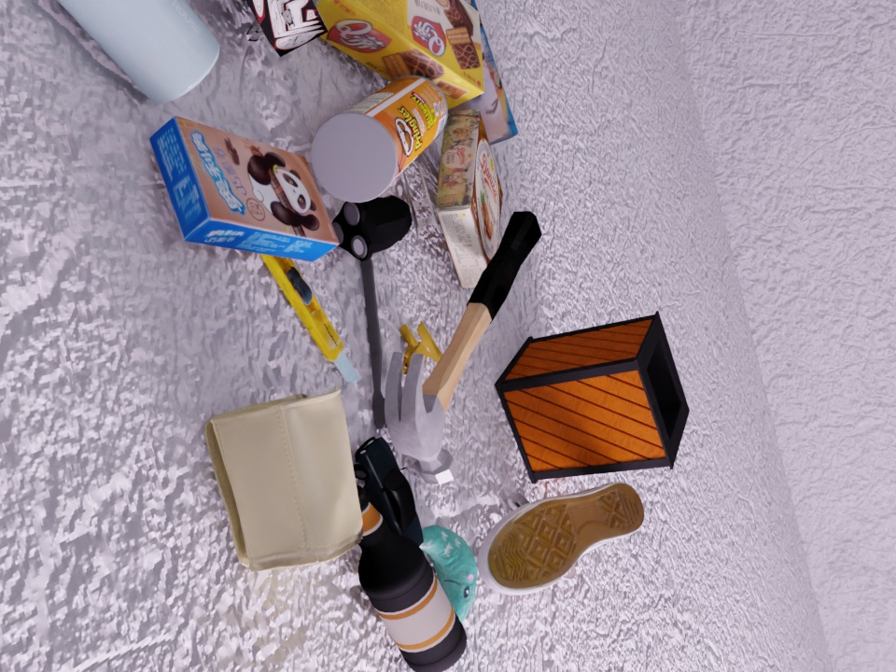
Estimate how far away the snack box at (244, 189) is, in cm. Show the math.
Opposite edges: (150, 137), (337, 245)
Actual size across the line of sight ~ 16.7 cm
Size in the image = sqrt((337 - 150)**2 + (245 - 137)**2) = 216 px
Focal length ~ 860 px
Depth = focal length * actual size / size in the image = 860 * 16.7 / 216 = 66.5 cm
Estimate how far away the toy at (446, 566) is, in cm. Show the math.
Opposite edges: (423, 528), (468, 612)
Actual size across the line of sight ~ 9.2 cm
Size in the image = sqrt((468 - 423)**2 + (612 - 528)**2) = 95 px
Depth = focal length * actual size / size in the image = 860 * 9.2 / 95 = 83.3 cm
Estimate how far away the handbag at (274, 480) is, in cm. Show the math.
Opposite edges: (271, 401), (303, 564)
Actual size across the line of sight ~ 12.3 cm
Size in the image = sqrt((303 - 271)**2 + (564 - 401)**2) = 166 px
Depth = focal length * actual size / size in the image = 860 * 12.3 / 166 = 63.7 cm
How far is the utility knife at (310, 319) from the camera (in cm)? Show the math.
Opposite edges: (275, 256), (355, 382)
Actual size across the line of sight ~ 12.7 cm
Size in the image = sqrt((355 - 275)**2 + (382 - 256)**2) = 149 px
Depth = focal length * actual size / size in the image = 860 * 12.7 / 149 = 73.3 cm
